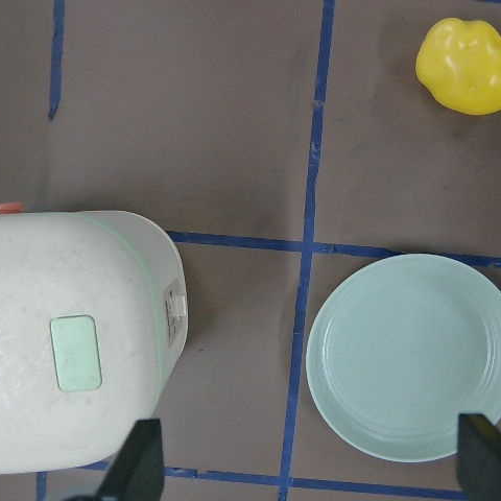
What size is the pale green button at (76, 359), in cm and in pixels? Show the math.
Real span ≈ 4.5 cm
Endpoints: (71, 316), (80, 390)
Span in the image = √((80 − 71)² + (390 − 316)²) = 75 px
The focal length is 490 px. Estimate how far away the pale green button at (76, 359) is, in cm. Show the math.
Depth = focal length × real span ÷ span in the image = 490 × 4.5 ÷ 75 = 29.4 cm
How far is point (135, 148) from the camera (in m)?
0.46
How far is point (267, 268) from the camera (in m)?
0.47
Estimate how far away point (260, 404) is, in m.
0.48
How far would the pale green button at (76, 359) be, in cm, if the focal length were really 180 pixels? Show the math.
Depth = focal length × real span ÷ span in the image = 180 × 4.5 ÷ 75 = 10.8 cm
